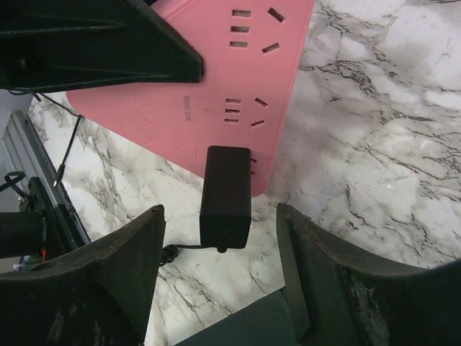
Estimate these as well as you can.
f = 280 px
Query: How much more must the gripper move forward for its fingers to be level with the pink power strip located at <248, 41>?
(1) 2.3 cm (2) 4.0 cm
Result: 2
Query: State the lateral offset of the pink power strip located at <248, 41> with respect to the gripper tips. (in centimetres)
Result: 1.3 cm right
